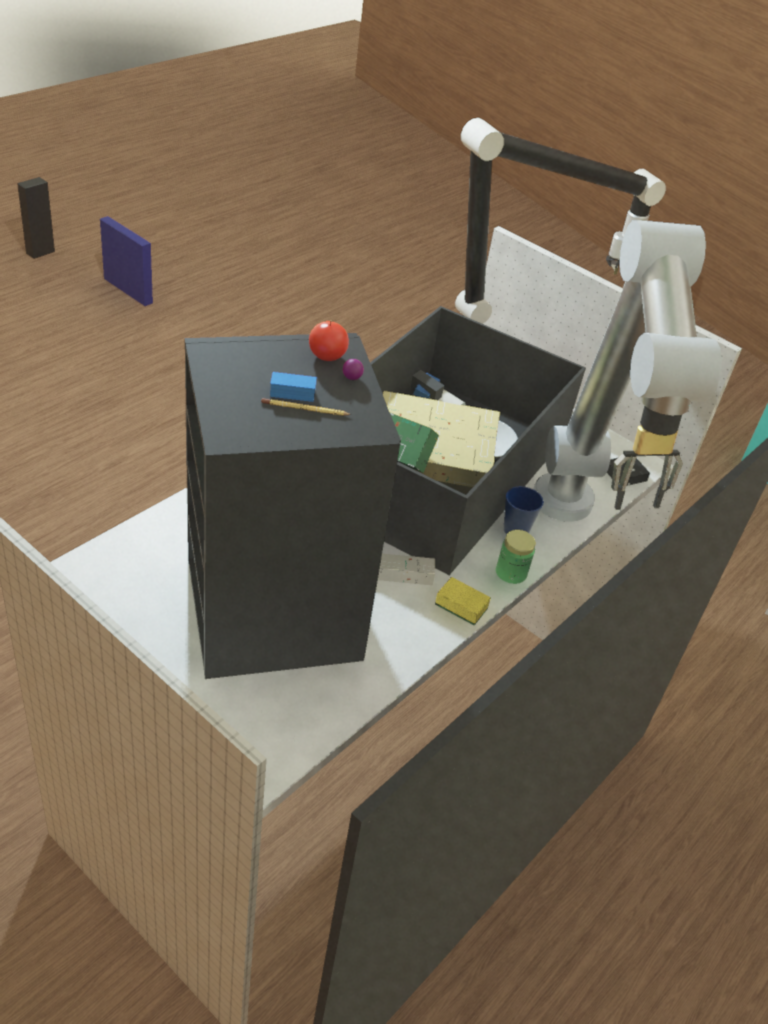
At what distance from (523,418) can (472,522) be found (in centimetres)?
55.0

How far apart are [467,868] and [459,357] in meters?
1.23

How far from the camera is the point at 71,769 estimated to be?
2.24m

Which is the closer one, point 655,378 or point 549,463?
point 655,378

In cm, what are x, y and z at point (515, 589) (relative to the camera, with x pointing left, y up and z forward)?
(-27.7, -16.3, 216.2)

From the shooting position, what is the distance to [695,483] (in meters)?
4.02

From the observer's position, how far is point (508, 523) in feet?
7.41

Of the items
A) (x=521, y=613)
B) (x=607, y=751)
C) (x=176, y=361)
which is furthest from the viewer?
(x=176, y=361)

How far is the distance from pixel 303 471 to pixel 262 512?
102mm

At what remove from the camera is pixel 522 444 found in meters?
2.21

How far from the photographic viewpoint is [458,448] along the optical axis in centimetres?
228.1

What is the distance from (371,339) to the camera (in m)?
4.50

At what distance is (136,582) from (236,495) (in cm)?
54.4

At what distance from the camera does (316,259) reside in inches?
195.44

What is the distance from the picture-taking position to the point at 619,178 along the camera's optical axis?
256.0 centimetres

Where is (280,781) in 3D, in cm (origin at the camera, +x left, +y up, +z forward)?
(17.7, -46.1, 175.3)

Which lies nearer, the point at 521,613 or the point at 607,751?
the point at 607,751
